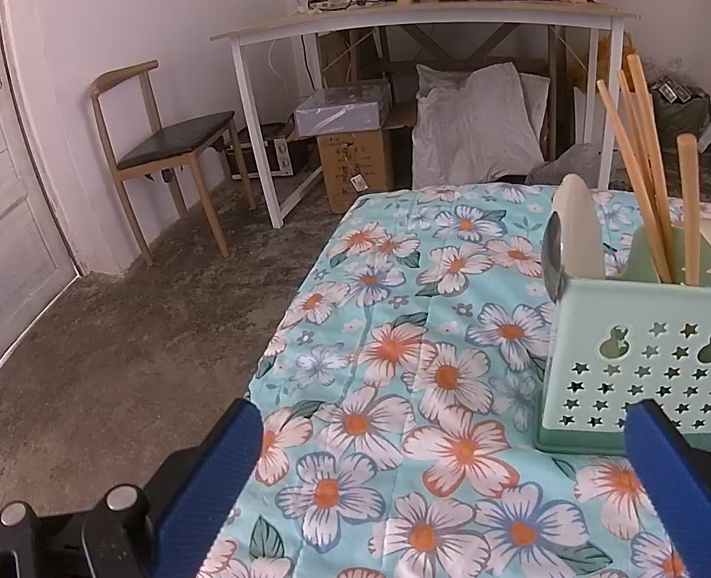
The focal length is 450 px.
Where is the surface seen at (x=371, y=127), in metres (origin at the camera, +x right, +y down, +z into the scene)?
(0.040, -0.517, 1.380)

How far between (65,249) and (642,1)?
2758 millimetres

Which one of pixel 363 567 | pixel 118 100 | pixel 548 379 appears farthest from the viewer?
pixel 118 100

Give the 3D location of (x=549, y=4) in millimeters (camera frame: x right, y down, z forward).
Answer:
(479, -766, 933)

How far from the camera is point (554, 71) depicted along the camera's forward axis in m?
1.504

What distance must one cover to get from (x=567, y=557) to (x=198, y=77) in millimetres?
2039

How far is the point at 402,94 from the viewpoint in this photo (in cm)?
164.1

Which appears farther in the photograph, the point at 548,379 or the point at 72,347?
the point at 72,347

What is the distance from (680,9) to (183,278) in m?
2.465

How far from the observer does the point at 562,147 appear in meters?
1.642

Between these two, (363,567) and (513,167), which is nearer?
(363,567)

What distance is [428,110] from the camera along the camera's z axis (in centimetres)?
142.1

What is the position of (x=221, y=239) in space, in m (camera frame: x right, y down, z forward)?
(-0.454, -0.163, 1.456)

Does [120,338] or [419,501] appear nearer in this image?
[419,501]

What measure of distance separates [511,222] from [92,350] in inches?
50.11

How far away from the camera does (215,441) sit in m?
0.088

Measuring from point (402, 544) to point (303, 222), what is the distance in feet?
4.668

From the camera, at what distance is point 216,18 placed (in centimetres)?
172.7

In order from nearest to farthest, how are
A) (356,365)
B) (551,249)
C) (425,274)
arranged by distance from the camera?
(551,249) → (356,365) → (425,274)

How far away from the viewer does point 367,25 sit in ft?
3.472

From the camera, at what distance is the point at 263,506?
253 millimetres

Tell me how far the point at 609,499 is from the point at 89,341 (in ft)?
4.707

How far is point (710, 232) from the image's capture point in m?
0.171
